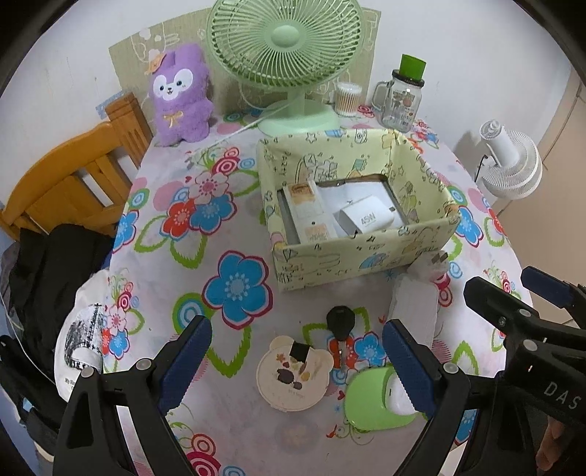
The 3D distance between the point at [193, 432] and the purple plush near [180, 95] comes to 53.9 centimetres.
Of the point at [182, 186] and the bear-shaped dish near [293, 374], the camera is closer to the bear-shaped dish near [293, 374].
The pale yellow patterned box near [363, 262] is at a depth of 21.8 centimetres.
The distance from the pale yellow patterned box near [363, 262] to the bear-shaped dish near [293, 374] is 13.5 centimetres.
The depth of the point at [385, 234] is 17.8 centimetres.
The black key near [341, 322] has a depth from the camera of 23.9 centimetres.
